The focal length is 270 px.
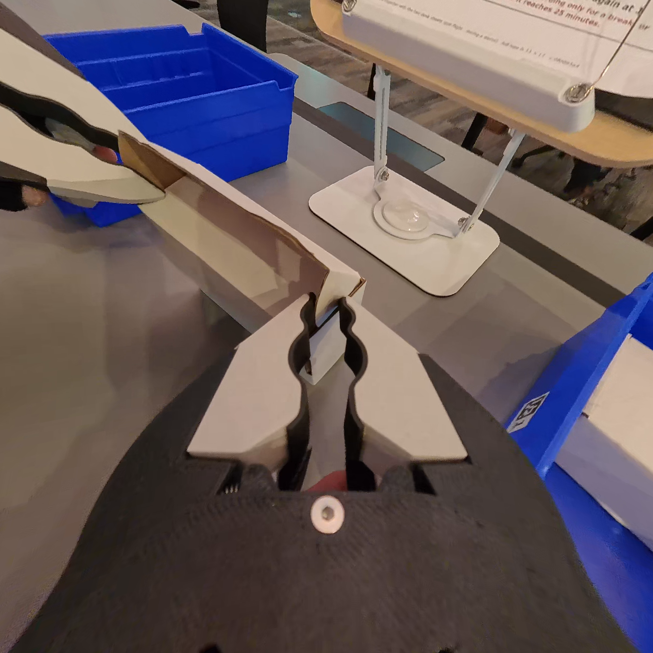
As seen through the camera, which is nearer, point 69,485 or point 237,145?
point 69,485

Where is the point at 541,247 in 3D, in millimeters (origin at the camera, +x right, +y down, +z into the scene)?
(292, -107, 372)

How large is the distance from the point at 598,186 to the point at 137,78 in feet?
8.964

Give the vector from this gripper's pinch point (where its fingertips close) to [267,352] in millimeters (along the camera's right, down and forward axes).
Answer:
(-21, 24, -58)

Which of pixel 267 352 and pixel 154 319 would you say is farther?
pixel 154 319

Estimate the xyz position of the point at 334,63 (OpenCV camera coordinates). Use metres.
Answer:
(0.074, -2.538, 2.643)

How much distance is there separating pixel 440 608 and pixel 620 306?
29.5 cm

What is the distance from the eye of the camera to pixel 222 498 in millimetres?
52

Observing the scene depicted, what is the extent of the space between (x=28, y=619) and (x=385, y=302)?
32.7cm

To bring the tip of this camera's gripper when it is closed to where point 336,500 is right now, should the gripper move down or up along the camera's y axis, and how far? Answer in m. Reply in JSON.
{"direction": "down", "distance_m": 0.048}

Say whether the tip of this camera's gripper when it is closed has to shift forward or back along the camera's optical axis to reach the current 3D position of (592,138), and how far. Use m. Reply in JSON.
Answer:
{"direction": "forward", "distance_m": 0.029}

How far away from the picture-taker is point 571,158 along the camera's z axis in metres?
2.027

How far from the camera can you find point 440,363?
262mm

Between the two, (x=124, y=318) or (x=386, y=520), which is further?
(x=124, y=318)

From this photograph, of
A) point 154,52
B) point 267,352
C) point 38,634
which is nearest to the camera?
point 38,634

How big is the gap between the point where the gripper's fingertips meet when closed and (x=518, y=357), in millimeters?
232

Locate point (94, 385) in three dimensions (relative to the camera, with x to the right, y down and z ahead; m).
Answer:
(-0.185, 0.047, 0.218)

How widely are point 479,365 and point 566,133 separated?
0.188 m

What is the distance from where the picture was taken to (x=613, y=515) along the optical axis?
203mm

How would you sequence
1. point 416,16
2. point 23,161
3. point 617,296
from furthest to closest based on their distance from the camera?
point 617,296
point 416,16
point 23,161

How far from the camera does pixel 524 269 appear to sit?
0.345 metres

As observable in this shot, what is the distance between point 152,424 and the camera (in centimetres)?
7.0

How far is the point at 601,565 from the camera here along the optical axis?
0.621 feet

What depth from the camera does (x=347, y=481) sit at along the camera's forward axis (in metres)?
0.200

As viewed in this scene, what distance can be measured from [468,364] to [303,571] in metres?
0.263

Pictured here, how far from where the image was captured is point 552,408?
167 mm

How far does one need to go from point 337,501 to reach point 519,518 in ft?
0.116
